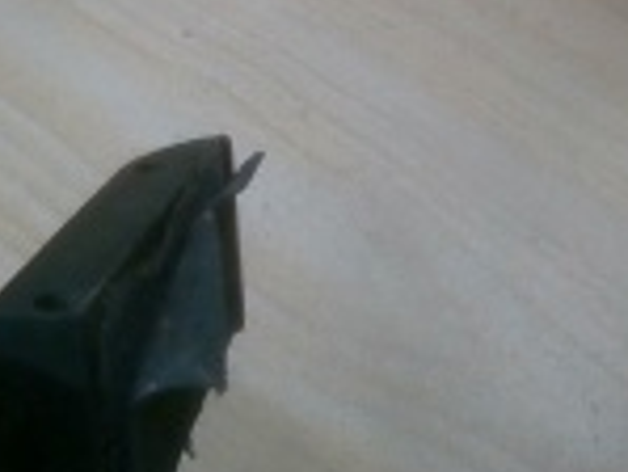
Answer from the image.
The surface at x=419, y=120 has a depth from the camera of 14.8cm.
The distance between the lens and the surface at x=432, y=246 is 13.8cm.
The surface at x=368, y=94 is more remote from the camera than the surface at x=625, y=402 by 2.6cm.
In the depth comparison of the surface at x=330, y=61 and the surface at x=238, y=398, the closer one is the surface at x=238, y=398.
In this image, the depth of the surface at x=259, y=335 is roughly 13.6cm.
